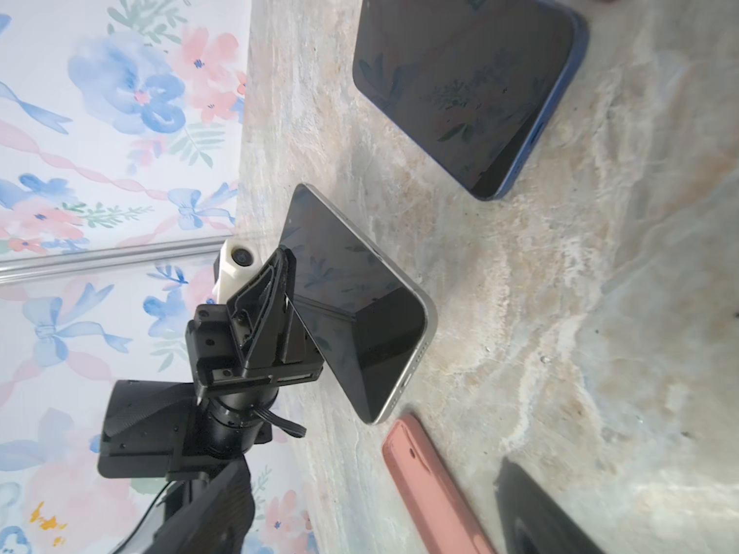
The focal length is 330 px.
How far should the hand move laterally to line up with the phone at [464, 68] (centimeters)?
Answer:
Right 4.5 cm
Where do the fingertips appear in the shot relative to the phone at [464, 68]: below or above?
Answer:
Below
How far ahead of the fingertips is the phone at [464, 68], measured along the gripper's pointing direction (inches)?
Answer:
4.7 in
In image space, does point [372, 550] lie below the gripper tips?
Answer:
Yes
